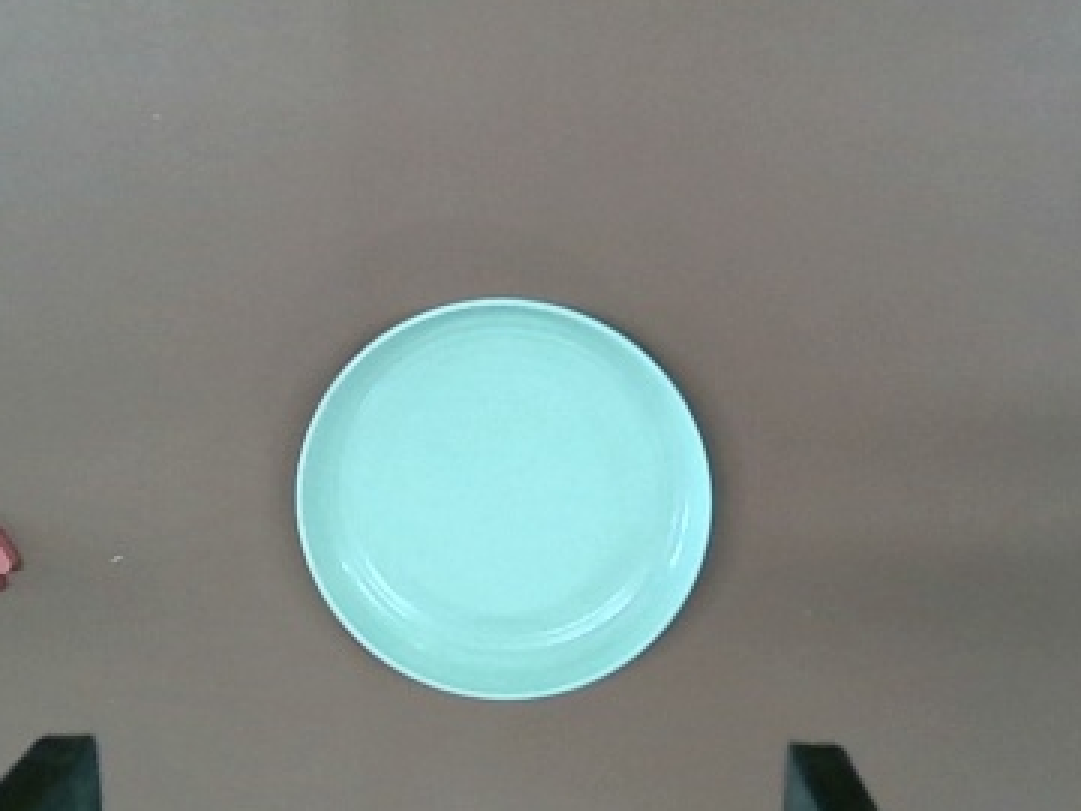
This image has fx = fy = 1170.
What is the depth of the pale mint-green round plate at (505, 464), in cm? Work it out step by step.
True span ≈ 19.8 cm
Edges: (298, 500), (710, 500)
Span in the image = 710 − 298 = 412 px
Distance from the camera = focal length × true span ÷ span in the image = 1170 × 19.8 ÷ 412 = 56.2 cm
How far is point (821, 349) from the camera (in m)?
0.560
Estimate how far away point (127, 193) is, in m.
0.562
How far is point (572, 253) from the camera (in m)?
0.557
